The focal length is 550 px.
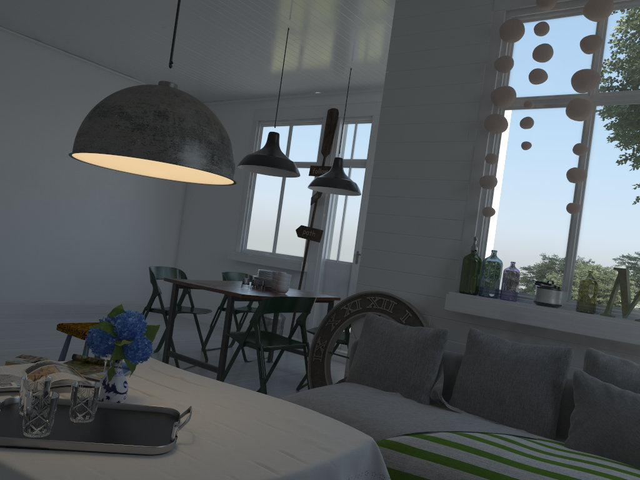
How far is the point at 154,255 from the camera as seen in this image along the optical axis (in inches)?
365

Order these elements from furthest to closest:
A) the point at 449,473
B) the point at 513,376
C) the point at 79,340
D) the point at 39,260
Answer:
the point at 39,260 > the point at 79,340 > the point at 513,376 > the point at 449,473

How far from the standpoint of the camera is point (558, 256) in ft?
12.3

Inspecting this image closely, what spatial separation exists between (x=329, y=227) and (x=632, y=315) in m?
4.79

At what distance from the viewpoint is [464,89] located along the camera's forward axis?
13.7ft

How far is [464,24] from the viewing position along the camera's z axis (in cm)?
424

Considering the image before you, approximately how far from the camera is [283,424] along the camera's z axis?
2076mm

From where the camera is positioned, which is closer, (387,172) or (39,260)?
(387,172)

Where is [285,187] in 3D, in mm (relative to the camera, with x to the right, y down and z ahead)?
(-513, -948, 8353)

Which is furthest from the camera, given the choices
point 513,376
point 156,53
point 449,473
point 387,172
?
point 156,53

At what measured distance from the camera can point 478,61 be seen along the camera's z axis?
4141 millimetres

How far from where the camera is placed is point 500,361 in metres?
3.33

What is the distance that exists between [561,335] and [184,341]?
4922 millimetres

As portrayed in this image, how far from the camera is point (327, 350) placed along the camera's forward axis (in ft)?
14.9

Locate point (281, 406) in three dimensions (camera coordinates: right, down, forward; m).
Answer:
(-0.16, 0.65, 2.29)

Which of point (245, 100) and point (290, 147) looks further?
point (245, 100)

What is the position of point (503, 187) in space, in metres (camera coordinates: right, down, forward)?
(1.33, -0.46, 4.02)

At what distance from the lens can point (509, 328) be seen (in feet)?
12.6

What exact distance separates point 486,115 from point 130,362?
3.13 meters

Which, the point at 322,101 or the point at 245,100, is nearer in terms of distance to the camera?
the point at 322,101

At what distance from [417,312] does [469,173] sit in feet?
3.62

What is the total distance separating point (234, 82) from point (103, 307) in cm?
397

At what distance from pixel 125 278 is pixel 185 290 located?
3.04 meters
